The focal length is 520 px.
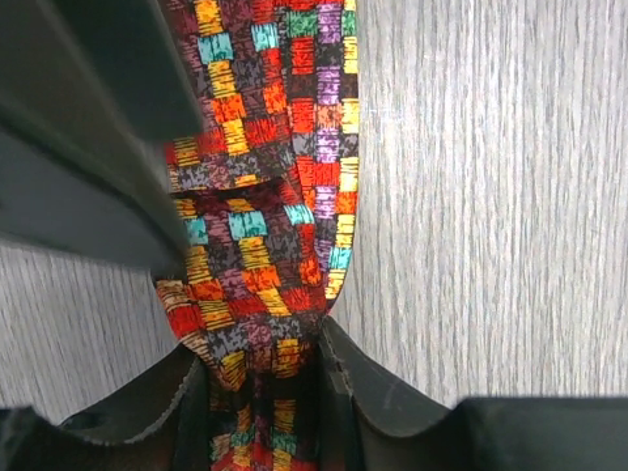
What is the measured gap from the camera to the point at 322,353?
0.366ft

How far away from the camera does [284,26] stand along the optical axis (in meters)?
0.127

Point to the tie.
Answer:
(267,140)

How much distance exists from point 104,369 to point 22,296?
0.032 metres

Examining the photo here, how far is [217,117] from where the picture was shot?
0.127 meters

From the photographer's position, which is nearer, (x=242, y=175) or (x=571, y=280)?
(x=242, y=175)

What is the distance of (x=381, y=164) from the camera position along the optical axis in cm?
14.3

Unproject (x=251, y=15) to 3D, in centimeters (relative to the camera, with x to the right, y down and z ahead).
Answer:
(-1.5, -5.2, 12.3)

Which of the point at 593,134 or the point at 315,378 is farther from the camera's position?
the point at 593,134

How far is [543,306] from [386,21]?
9.2 centimetres

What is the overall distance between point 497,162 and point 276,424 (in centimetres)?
9.1

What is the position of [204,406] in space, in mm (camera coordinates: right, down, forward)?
(-17, 27, 80)

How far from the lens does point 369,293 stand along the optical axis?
15.0 centimetres

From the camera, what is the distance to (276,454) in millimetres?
125

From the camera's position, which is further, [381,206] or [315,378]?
[381,206]

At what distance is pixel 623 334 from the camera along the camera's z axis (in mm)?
158

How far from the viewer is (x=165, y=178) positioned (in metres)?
0.133

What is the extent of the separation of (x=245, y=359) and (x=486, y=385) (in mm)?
82
